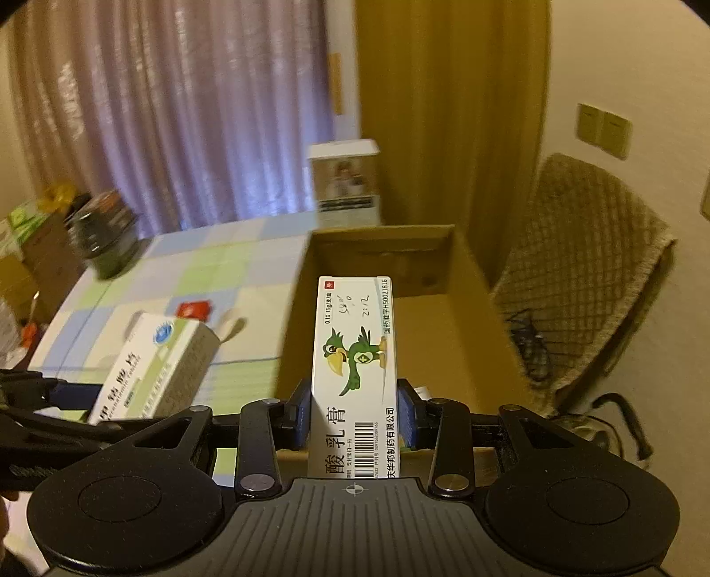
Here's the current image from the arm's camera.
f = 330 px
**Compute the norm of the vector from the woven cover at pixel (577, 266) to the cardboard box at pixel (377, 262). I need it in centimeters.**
The distance is about 47.5 centimeters.

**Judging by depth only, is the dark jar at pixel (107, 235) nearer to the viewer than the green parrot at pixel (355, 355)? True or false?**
false

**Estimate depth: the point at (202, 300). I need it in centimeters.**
The depth is 57.5 centimeters.

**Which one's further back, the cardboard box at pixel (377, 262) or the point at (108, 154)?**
The point at (108, 154), it's more distant.

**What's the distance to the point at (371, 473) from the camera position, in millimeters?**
About 116 millimeters.

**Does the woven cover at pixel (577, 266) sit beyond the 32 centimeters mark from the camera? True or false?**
true

